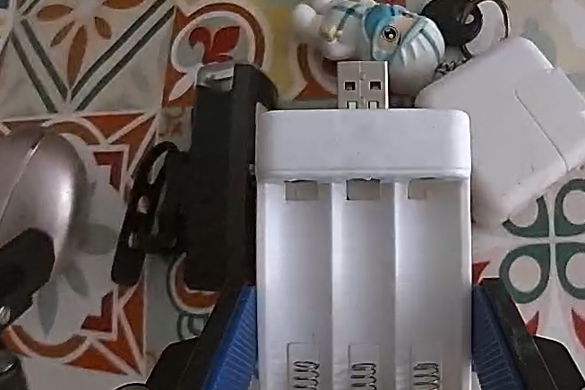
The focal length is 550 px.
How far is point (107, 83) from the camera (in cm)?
20.3
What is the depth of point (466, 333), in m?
0.11
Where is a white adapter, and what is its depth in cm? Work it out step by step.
Location: (363, 189)
Edges: (257, 257), (471, 256)
Span in pixels = sqrt((471 - 257)^2 + (257 - 256)^2) = 214 px
True span ≈ 4.7 cm
Depth = focal length * true span / span in pixels = 550 * 4.7 / 214 = 12.1 cm
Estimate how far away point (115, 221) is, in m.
0.19
